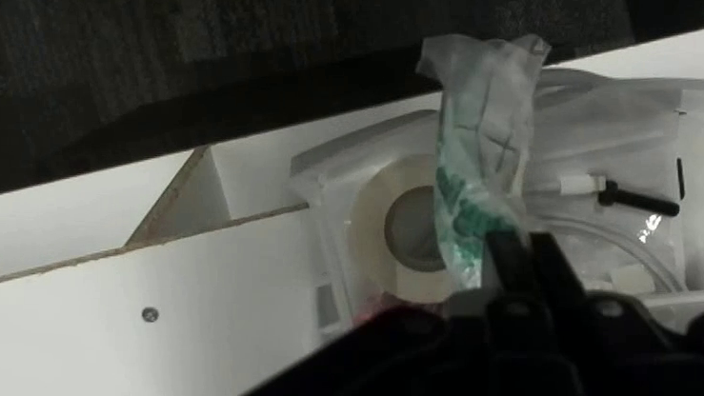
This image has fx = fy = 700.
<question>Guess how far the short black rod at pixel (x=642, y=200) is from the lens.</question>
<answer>27.2 centimetres</answer>
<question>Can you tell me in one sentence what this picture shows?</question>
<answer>A dark gripper holds a crumpled plastic wrapper with green markings over a bin containing a roll of tape and other small items, next to white boards and a dark floor.</answer>
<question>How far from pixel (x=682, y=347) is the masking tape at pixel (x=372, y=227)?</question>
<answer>14.6 centimetres</answer>
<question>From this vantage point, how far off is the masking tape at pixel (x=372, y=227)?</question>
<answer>25.2 centimetres</answer>
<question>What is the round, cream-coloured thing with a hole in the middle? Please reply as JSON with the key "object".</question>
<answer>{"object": "roll of tape"}</answer>
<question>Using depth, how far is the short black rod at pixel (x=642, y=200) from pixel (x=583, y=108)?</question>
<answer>5.5 centimetres</answer>
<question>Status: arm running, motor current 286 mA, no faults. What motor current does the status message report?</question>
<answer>The reported motor current is 286 mA.</answer>
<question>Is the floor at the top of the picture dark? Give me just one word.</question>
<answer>Yes</answer>
